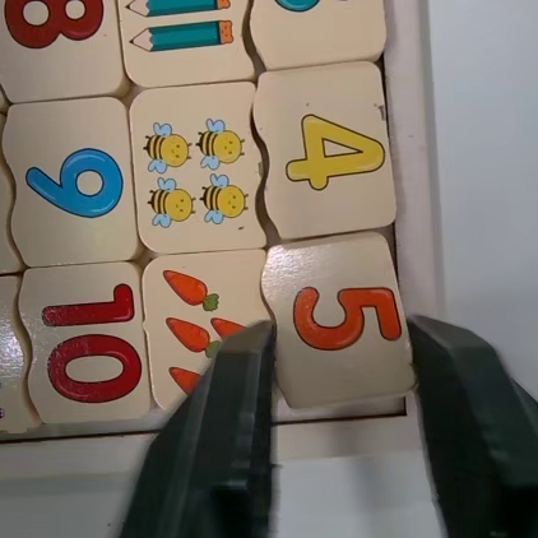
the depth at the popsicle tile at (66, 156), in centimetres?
I'd estimate 10.7 centimetres.
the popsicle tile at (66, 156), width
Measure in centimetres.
2.6 centimetres or so.
